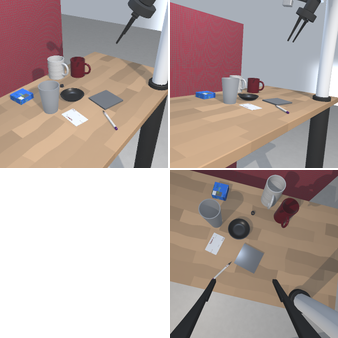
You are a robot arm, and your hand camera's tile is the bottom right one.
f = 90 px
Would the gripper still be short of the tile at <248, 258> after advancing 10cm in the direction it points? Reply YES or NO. YES
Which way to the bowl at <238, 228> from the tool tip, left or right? I'm going with left.
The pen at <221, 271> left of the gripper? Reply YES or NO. YES
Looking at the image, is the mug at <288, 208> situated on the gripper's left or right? The answer is right.
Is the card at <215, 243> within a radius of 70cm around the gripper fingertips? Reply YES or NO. YES
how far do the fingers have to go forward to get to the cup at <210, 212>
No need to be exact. 0.30m forward.
